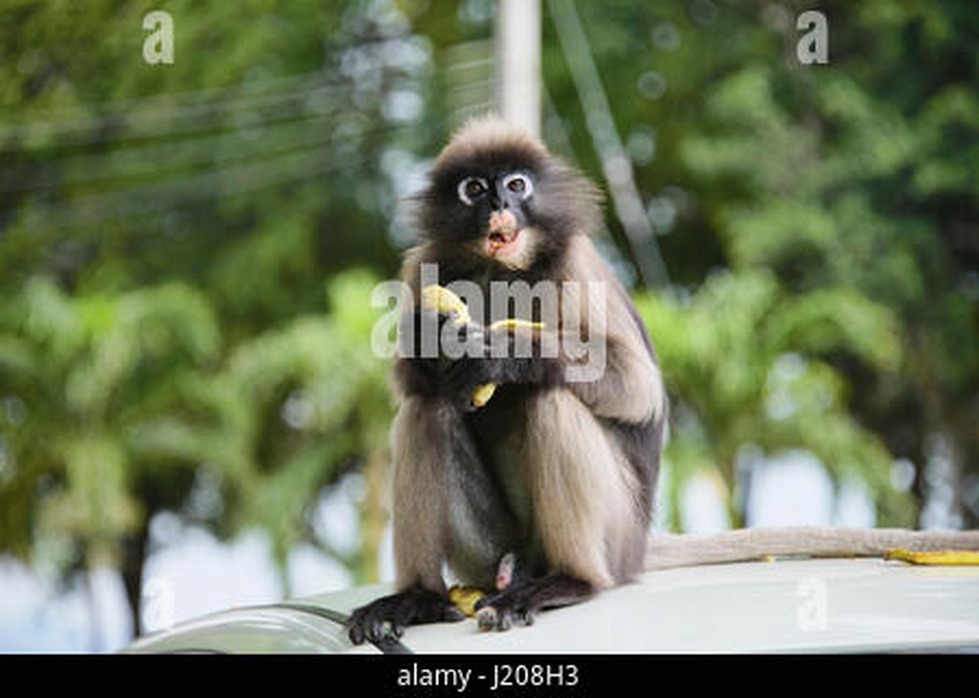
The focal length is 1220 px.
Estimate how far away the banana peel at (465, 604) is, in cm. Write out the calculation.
Opposite edges: (449, 596), (485, 596)
Physical size ≈ 12.5 cm
Apparent size = 485 − 449 = 36 px
Distance from the camera = focal length × physical size ÷ apparent size = 1220 × 12.5 ÷ 36 = 423.6 cm
